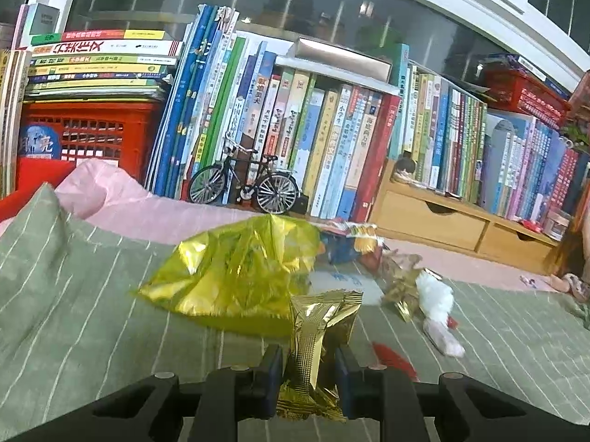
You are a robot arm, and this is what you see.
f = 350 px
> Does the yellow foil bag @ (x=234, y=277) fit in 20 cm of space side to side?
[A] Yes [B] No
[A] Yes
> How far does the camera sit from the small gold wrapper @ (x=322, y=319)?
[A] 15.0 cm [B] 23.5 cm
[A] 15.0 cm
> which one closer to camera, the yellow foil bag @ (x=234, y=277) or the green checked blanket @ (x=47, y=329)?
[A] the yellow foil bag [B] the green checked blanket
[B] the green checked blanket
